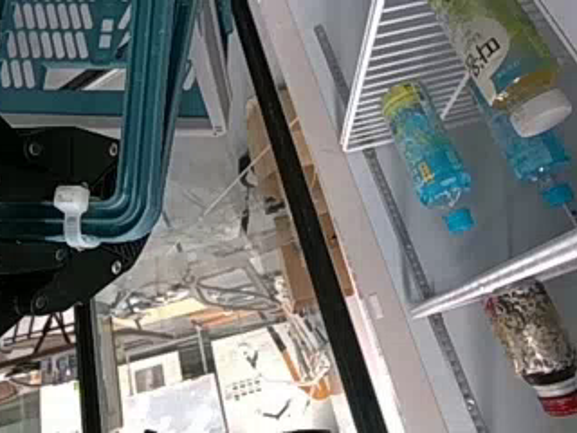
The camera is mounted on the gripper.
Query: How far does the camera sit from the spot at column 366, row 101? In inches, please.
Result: 21.2 inches
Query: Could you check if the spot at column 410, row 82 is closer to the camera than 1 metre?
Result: yes
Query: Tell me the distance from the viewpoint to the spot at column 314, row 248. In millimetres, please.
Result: 604 millimetres
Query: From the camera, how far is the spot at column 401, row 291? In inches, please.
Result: 23.0 inches
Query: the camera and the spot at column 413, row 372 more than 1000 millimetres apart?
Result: no
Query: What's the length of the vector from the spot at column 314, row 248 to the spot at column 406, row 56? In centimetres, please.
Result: 29.5 centimetres
